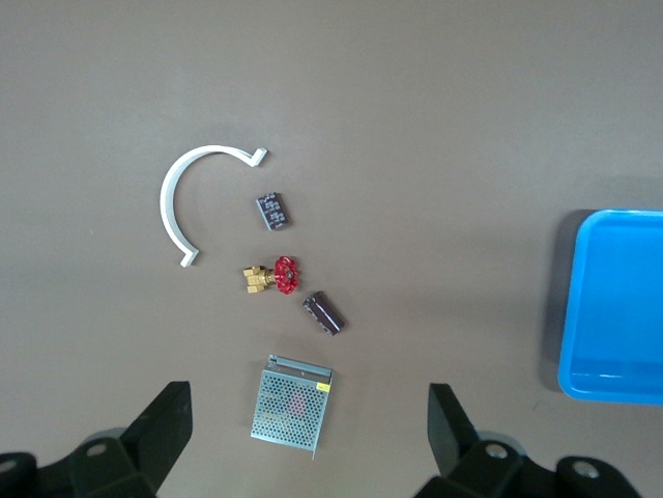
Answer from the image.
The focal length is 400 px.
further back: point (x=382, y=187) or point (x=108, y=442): Point (x=382, y=187)
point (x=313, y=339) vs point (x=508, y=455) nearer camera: Point (x=508, y=455)
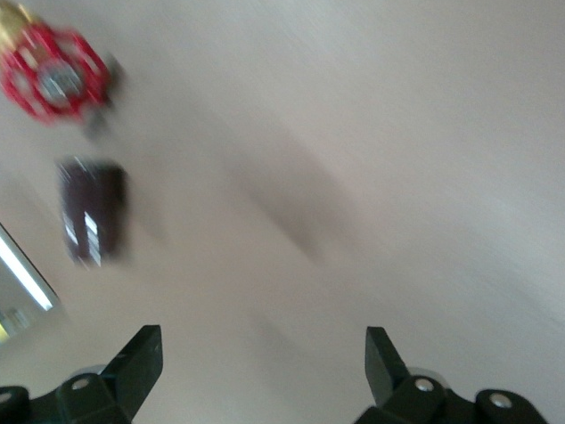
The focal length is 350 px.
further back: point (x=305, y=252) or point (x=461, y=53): Point (x=305, y=252)
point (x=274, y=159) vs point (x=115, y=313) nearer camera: Point (x=274, y=159)
